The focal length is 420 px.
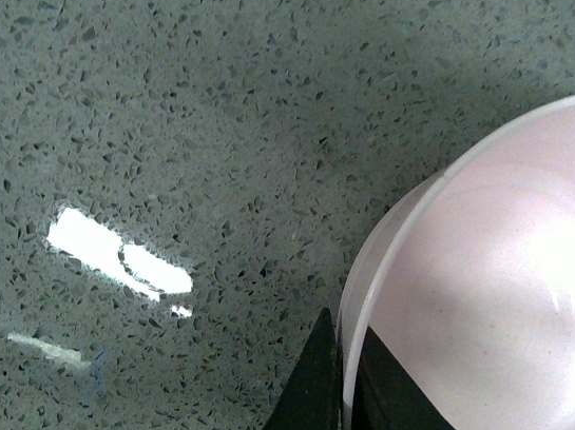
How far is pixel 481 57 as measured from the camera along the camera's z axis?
11.9cm

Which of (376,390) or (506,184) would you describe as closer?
(376,390)

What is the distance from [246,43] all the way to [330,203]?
48 mm

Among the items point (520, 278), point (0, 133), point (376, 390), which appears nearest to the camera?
point (376, 390)

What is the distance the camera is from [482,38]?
4.69 inches

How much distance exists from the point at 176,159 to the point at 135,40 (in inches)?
1.25

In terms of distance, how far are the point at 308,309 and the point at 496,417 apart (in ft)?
0.228

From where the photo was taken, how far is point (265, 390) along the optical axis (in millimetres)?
117

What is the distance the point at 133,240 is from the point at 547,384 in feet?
0.434

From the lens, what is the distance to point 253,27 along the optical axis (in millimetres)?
112

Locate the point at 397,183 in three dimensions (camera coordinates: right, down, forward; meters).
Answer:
(0.031, -0.009, 0.118)

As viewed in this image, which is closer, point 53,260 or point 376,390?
point 376,390

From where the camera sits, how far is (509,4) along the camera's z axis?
12.0 cm

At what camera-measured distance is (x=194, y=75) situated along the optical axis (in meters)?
0.111

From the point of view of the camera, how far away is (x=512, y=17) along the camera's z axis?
12.0cm

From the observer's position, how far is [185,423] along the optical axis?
11.6 cm

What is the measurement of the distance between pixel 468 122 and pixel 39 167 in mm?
116

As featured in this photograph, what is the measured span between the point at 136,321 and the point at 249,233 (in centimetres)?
3.9

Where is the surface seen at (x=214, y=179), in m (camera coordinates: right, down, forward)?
(-0.019, -0.009, 0.113)

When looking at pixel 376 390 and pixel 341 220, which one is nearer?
pixel 376 390

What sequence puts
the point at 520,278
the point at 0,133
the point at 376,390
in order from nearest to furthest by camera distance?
the point at 376,390 → the point at 0,133 → the point at 520,278

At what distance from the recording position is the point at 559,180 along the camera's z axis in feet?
0.388

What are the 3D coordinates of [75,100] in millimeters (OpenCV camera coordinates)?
(-54, -29, 107)
